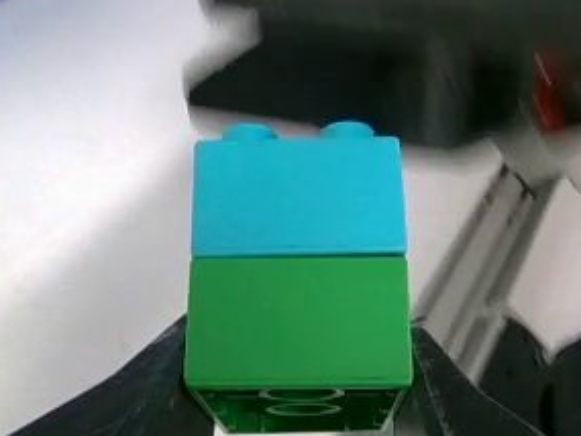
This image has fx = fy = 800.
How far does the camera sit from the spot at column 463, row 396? 10.2 cm
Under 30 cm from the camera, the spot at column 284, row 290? Yes
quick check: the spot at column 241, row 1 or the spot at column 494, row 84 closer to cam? The spot at column 241, row 1
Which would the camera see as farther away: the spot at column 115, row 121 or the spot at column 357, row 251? The spot at column 115, row 121
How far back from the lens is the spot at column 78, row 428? 9.2 cm
